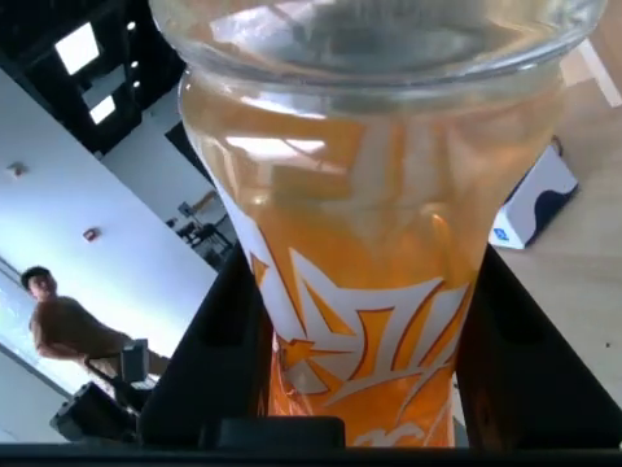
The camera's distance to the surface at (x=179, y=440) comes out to 2.6 inches.
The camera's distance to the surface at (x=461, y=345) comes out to 3.7 inches.
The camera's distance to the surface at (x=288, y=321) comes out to 3.3 inches.
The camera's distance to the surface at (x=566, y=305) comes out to 14.8 inches.
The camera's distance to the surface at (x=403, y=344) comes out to 3.2 inches.
